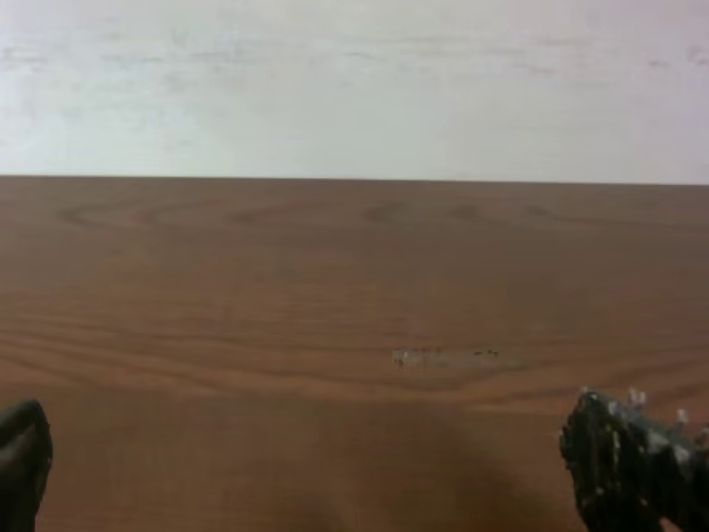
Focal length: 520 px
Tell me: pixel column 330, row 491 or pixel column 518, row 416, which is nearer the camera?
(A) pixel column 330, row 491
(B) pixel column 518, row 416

A

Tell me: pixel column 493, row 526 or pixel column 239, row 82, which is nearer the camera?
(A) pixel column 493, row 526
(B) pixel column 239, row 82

A

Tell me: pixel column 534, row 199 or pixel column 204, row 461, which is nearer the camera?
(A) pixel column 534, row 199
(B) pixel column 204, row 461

B

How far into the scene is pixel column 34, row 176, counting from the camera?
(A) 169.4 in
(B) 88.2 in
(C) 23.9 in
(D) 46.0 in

C

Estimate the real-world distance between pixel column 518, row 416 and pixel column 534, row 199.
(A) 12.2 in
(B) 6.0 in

A

